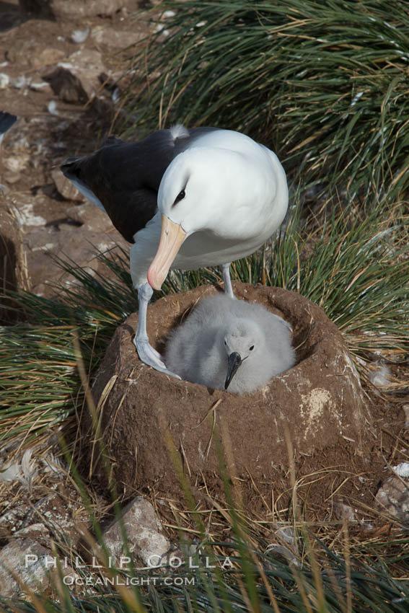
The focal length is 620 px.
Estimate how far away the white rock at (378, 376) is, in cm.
379.3
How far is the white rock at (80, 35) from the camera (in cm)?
899.2
